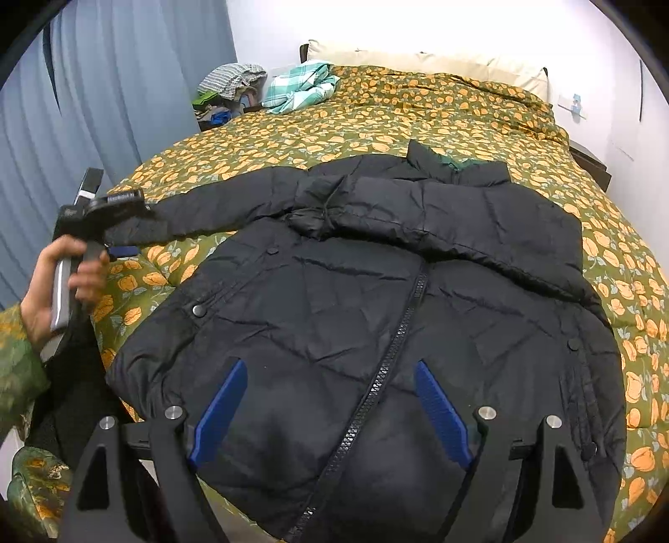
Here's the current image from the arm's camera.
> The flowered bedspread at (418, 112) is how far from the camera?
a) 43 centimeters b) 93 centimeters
b
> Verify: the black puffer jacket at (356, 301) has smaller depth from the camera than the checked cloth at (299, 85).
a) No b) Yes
b
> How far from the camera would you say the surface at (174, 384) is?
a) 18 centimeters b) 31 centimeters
a
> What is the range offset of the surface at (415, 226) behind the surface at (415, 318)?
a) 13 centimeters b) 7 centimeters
b
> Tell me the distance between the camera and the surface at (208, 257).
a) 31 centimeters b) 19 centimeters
a
